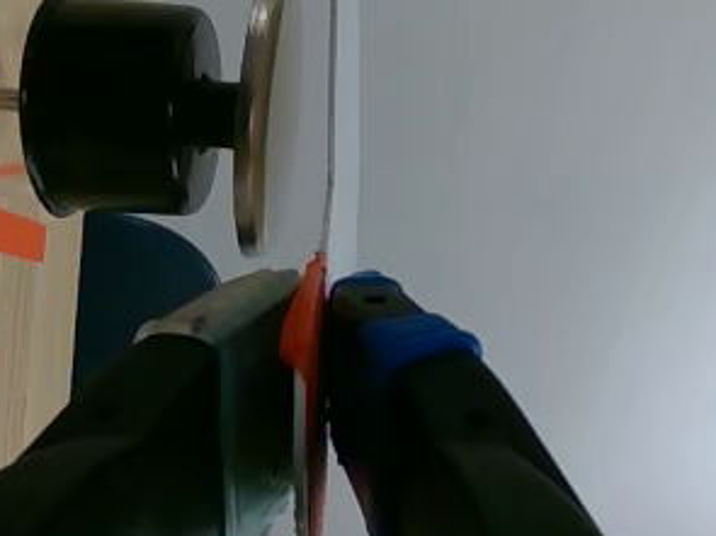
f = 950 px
Query: The point at (591, 100) nearer to the lens than the point at (654, 270)?
A) No
B) Yes
Result: B
Query: distance between the point at (469, 6) and the point at (467, 243)?
A) 0.26 m
B) 0.41 m
Result: B
Query: Tell me the distance between the camera and the point at (467, 243).
A) 1.47 m
B) 2.54 m
Result: A
Query: How far is the point at (591, 100) to the point at (654, 270)?
A) 0.35 m
B) 1.67 m
C) 0.77 m
D) 3.65 m
Result: A
Query: Checking: how far is the point at (527, 44) from the point at (93, 326)?
A) 0.35 m
B) 0.80 m
C) 0.24 m
D) 0.53 m
Result: B
Query: Need to know the nearer one: the point at (93, 326) or the point at (523, 170).
A) the point at (523, 170)
B) the point at (93, 326)
Result: B
